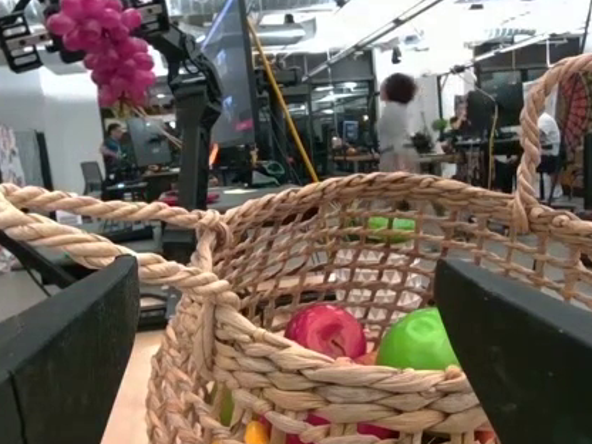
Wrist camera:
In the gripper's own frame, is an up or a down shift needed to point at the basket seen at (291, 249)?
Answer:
Move down.
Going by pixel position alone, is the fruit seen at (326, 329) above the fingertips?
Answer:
No.
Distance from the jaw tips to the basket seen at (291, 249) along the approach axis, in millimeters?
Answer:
That'd be 278 millimeters.
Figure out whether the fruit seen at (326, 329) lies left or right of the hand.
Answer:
Right, judging by the image.
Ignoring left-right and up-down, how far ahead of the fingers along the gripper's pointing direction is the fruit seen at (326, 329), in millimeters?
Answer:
About 252 millimeters along the axis.
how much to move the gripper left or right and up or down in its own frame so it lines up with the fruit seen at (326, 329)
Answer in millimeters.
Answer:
Go 57 millimeters to the right and 203 millimeters down.
